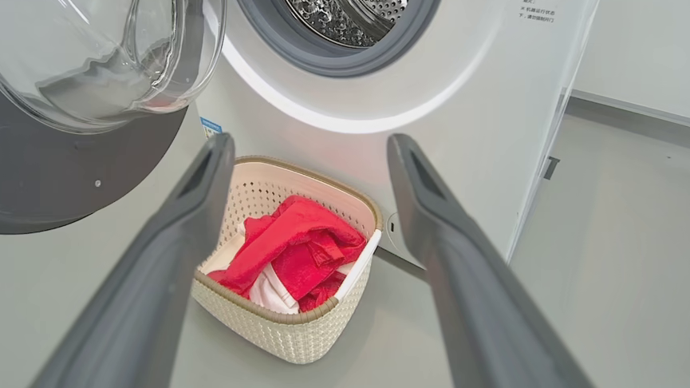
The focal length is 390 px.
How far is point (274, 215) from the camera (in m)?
0.60
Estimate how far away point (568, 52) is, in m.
0.32
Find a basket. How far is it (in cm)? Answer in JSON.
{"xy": [297, 336], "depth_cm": 41.7}
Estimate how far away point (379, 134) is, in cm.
48.1
